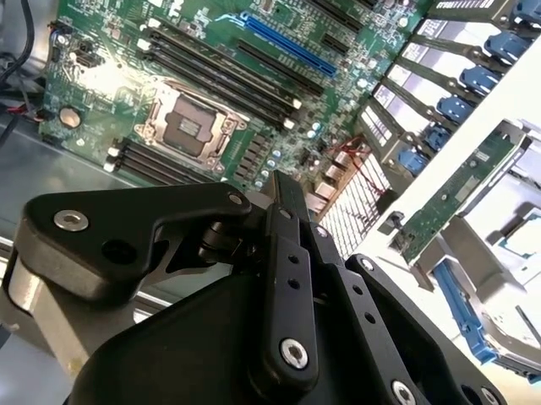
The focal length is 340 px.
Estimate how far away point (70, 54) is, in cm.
30.7
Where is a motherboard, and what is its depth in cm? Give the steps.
Pixel: (172, 92)
Endpoints: (45, 106), (362, 106)
Apparent size = 362 − 45 = 317 px
True size ≈ 32.0 cm
Distance = focal length × true size / apparent size = 340 × 32.0 / 317 = 34.3 cm
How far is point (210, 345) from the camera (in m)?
0.064
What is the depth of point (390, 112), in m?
0.265
